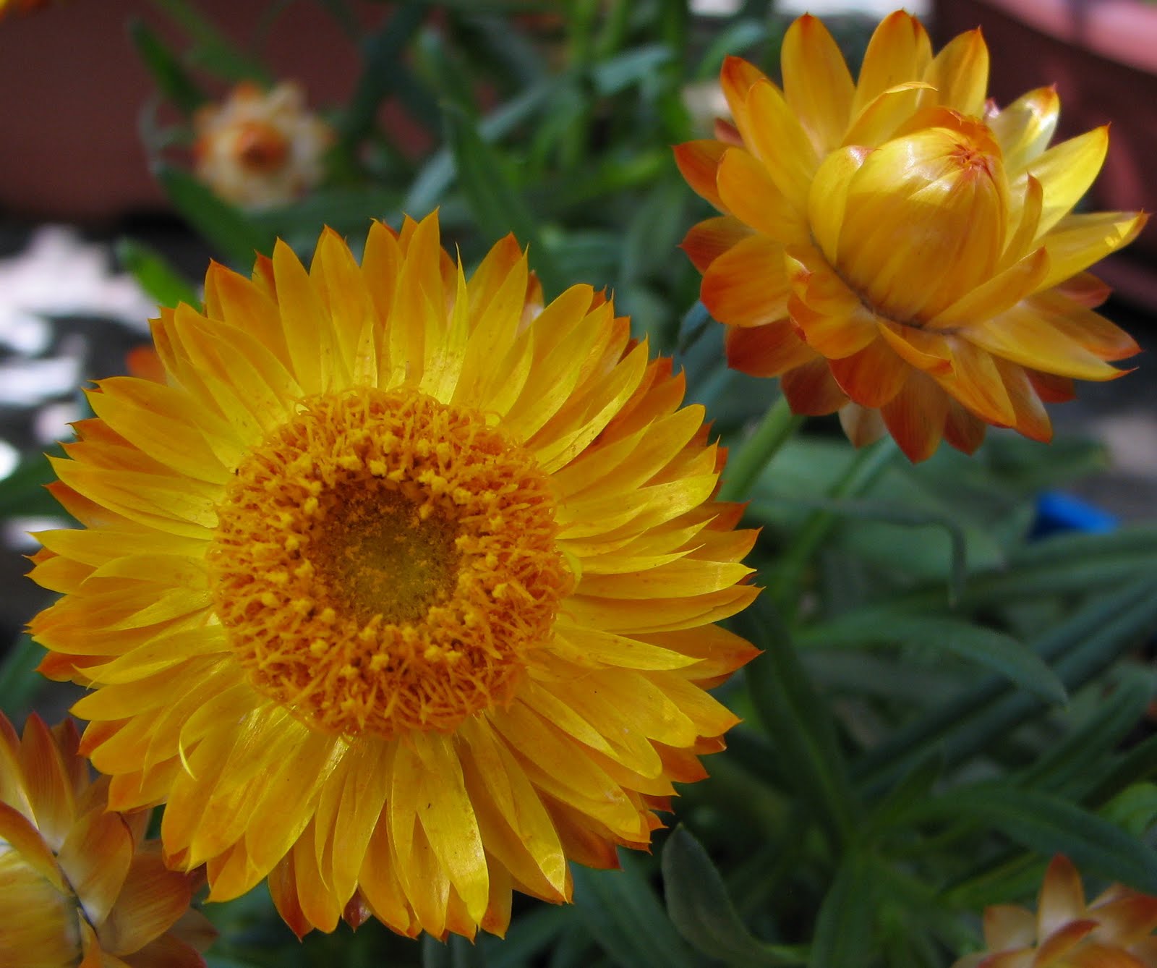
Q1. how far between the flower center disc at (387, 565) and the partially open strawflower bud at (905, 241)
I need it in mm. A rough figure will do.
A1. 44mm

Q2. How far off is the yellow petal at (451, 823) from the green leaf at (944, 640)? I need it in mm. A rough figure will do.
A2. 51mm

Q3. Is the yellow petal at (451, 823) in front of the green leaf at (944, 640), as seen from the camera?
A3. Yes

Q4. Estimate the camera's range to the flower center disc. I need it in mm. A rough figure will do.
A4. 123mm

Q5. Along the viewing direction, how far away is the partially open strawflower bud at (905, 241)? I need it in mm. A rough figure will do.
A5. 115mm

